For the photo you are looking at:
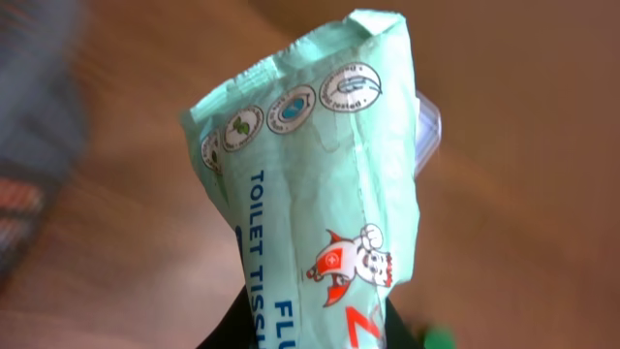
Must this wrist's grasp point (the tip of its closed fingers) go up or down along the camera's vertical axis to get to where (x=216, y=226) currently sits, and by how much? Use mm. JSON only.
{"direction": "down", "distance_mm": 43}

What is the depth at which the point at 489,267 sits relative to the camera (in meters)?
0.674

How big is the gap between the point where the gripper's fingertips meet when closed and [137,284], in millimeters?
415

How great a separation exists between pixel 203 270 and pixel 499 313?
610 mm

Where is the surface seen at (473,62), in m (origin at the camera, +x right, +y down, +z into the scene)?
(0.246, -0.172, 0.476)

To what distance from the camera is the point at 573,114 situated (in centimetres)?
48.7

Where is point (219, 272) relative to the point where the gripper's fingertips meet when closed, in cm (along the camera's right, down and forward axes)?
(-13.5, 10.9, 36.7)

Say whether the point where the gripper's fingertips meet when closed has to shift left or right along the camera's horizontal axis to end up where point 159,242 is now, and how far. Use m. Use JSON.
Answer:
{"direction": "left", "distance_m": 0.212}

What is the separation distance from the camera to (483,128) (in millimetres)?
589

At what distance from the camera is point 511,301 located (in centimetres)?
68.2

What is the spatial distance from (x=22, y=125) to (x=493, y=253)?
2.772 feet

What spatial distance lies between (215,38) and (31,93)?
0.881 ft

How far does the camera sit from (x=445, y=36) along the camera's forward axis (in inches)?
18.01

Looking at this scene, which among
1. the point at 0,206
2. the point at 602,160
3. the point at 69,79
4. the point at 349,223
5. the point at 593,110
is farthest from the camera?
the point at 602,160

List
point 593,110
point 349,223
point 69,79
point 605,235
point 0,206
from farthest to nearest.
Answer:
point 605,235
point 593,110
point 69,79
point 0,206
point 349,223

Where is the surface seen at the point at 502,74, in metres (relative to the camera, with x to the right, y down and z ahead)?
(0.289, -0.154, 0.473)

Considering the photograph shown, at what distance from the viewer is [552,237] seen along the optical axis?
776 millimetres

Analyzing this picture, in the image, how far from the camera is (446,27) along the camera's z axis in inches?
17.50

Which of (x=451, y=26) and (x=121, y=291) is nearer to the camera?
(x=121, y=291)

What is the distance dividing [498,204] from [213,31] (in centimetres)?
70.0

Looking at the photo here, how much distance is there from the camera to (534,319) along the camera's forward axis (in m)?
0.698

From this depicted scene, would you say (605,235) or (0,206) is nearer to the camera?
(0,206)

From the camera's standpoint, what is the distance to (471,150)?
661 mm

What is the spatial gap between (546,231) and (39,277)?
99.6 cm

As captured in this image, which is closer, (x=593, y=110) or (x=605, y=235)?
(x=593, y=110)

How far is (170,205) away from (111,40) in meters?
0.263

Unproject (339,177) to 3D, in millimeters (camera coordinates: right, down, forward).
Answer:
(6, 0, 66)
